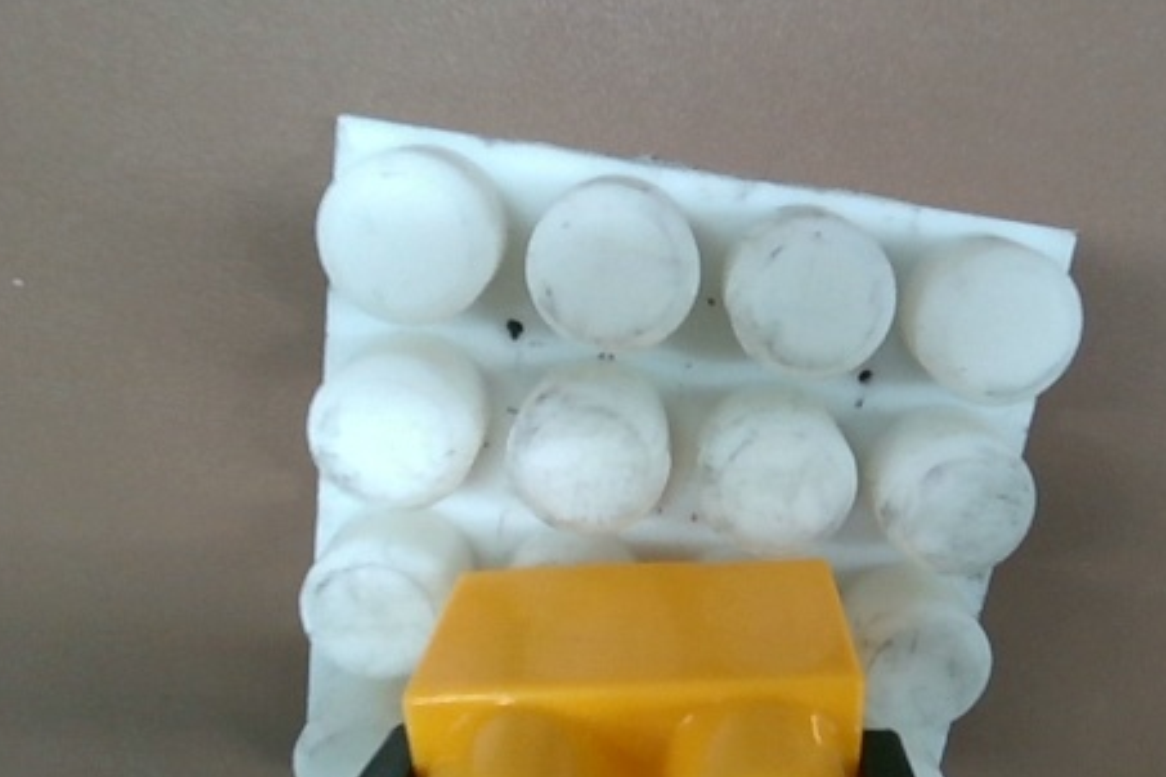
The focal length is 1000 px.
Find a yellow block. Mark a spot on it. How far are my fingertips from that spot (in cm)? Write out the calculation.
Where the fingertips would meet: pixel (645, 774), depth ≈ 16.4 cm
Yellow block: pixel (639, 760), depth ≈ 13.6 cm
Ahead = object depth - fingertip depth = 13.6 - 16.4 = -2.8 cm
Right of the fingertips ≈ 0.1 cm
Down from the fingertips ≈ -1.2 cm
Straight-line distance = √(ahead² + right² + down²) = √((-2.8)² + 0.1² + (-1.2)²) = 3.0 cm
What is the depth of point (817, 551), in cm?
18.4
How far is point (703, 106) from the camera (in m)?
0.17
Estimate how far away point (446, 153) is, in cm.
15.9
